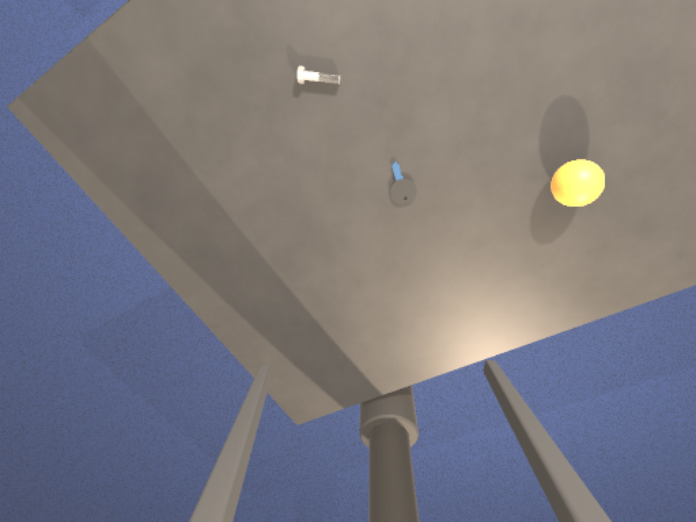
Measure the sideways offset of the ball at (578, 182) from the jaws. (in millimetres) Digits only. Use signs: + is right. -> 204
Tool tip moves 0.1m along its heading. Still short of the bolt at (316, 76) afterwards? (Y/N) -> Y
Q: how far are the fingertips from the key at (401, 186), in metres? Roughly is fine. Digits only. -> 0.28
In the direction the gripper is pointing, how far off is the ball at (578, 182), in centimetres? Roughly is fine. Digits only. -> 23
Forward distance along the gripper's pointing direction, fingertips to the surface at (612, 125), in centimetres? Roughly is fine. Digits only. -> 26
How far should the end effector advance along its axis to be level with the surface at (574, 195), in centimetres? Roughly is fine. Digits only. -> 23
